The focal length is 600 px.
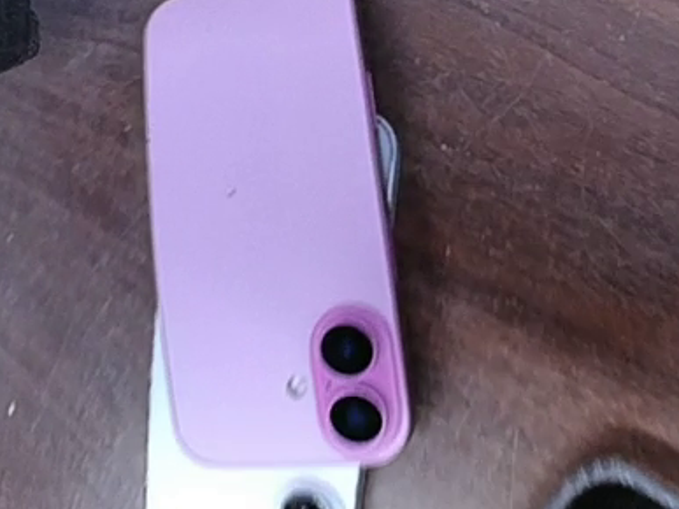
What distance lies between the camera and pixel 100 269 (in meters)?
0.196

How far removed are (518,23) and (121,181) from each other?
0.138 meters

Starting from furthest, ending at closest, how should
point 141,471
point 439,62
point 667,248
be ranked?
point 141,471 > point 439,62 > point 667,248

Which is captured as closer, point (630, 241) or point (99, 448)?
point (630, 241)

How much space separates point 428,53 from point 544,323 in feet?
0.271

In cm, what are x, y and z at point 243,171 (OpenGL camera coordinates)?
(-2.7, 2.3, -16.3)

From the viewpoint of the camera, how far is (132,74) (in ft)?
0.646

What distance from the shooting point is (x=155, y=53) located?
0.176m

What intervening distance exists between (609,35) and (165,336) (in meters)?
0.154

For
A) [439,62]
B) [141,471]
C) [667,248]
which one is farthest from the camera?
[141,471]

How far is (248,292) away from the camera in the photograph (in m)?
0.160

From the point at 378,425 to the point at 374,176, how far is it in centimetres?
6.3

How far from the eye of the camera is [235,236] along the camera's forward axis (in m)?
0.163

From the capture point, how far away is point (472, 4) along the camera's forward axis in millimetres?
160

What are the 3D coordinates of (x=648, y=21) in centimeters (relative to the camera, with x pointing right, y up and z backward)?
(8.7, 6.5, -14.3)

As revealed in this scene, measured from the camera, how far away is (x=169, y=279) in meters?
0.169

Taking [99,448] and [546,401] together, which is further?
[99,448]

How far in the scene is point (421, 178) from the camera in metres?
0.163

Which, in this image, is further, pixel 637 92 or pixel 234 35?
pixel 234 35

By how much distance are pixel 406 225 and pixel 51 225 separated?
13.3 centimetres

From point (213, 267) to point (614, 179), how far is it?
112 millimetres

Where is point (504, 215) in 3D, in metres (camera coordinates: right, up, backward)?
(0.044, 0.010, -0.155)

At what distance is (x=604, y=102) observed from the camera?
14.7cm
